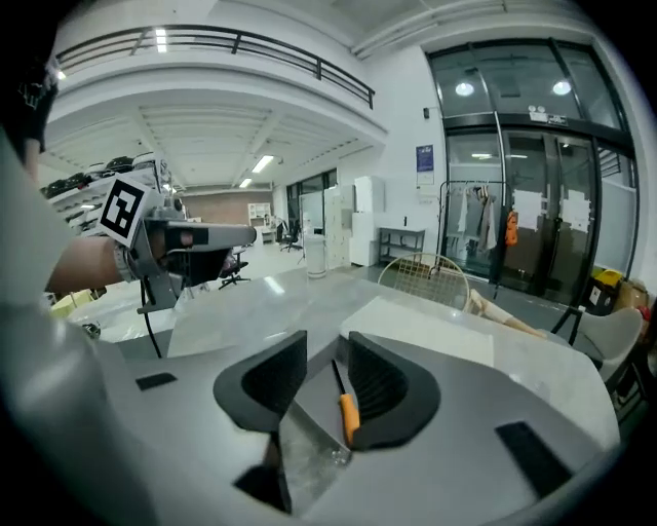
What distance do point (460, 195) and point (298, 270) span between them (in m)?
2.741

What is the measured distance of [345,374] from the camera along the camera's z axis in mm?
227

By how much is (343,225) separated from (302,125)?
199.6 cm

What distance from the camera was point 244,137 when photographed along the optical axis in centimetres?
228.1

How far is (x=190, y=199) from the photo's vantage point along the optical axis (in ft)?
14.418

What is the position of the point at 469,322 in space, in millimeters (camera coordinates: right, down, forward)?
(373, 167, 315)

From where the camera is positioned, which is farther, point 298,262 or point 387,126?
point 298,262

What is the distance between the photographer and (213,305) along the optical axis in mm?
426

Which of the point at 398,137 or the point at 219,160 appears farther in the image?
the point at 219,160

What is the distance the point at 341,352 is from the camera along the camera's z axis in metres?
0.255

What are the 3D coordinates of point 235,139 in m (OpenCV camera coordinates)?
(-1.788, -2.290, 2.266)

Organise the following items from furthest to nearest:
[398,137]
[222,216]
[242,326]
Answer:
[222,216] > [398,137] > [242,326]

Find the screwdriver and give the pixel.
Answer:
(351,412)

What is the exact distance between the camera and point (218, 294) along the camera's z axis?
49.6cm

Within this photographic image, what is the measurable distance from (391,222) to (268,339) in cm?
294.0

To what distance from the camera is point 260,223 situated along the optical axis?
5520mm

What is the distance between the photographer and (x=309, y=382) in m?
0.217

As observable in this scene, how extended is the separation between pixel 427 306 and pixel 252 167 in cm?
500.9
